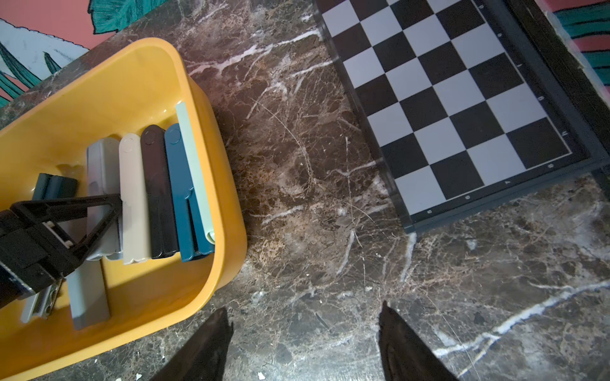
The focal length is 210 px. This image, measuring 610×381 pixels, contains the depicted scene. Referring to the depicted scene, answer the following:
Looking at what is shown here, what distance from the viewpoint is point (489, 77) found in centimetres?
16.4

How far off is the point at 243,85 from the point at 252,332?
26.1cm

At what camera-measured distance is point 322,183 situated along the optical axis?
0.729ft

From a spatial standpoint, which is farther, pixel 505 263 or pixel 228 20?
pixel 228 20

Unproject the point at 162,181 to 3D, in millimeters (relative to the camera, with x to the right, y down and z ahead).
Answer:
(-152, -14, 232)

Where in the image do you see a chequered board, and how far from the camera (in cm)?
(445,98), 17.0 cm

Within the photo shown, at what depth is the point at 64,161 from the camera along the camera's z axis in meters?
0.292

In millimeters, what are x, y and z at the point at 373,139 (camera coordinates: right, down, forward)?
(61, -45, 182)

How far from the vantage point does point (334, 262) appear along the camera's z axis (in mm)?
208

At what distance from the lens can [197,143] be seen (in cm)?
17.6

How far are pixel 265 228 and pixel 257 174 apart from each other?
0.057 metres

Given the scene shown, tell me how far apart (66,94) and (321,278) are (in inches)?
12.58

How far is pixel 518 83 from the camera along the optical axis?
159 millimetres

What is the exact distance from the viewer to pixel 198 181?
213 mm

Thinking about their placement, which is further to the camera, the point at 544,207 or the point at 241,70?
the point at 241,70

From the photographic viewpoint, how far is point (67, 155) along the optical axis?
0.940 ft

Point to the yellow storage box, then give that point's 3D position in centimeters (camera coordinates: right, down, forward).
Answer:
[198, 98], at (-9.5, -8.2, 19.5)

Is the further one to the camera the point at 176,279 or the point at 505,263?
the point at 176,279

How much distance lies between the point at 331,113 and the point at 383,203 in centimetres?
10.5
